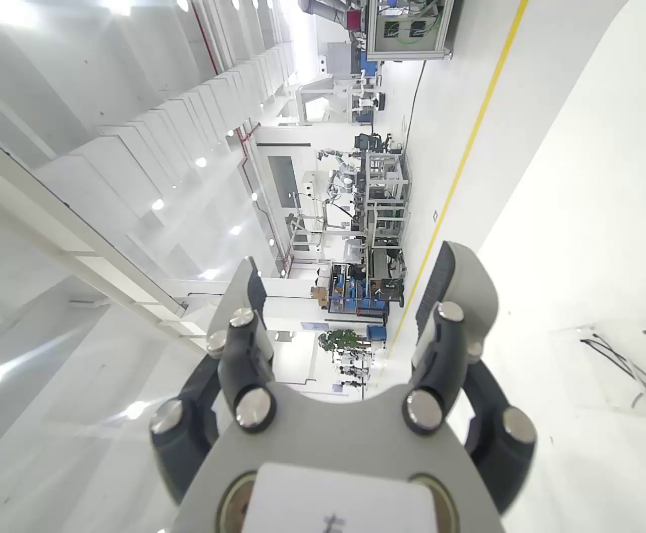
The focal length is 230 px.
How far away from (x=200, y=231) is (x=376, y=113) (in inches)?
216.00

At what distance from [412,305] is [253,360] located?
3.905 metres

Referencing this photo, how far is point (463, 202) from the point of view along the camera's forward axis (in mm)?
2076

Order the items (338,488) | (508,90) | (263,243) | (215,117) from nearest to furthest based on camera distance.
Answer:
(338,488) → (508,90) → (215,117) → (263,243)

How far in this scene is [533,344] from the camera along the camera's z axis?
1.273ft

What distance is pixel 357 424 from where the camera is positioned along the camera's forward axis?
64 millimetres

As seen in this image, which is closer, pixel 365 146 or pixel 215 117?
pixel 215 117

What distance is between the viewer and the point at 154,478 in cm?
437.2

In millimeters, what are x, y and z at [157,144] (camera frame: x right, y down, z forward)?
(-2800, -1586, 3413)

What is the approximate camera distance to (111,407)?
385.7cm

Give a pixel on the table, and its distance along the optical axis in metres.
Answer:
(581, 226), 0.318 metres

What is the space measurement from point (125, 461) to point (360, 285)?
5.256 meters

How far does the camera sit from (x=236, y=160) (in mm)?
5931

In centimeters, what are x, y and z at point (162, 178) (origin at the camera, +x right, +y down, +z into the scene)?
(-286.5, -112.9, 358.7)

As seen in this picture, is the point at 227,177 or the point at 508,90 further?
the point at 227,177

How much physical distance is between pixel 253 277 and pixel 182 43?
6.735 metres

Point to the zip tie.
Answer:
(610, 352)

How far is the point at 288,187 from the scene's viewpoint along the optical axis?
712.9 centimetres

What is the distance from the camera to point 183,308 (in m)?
4.426
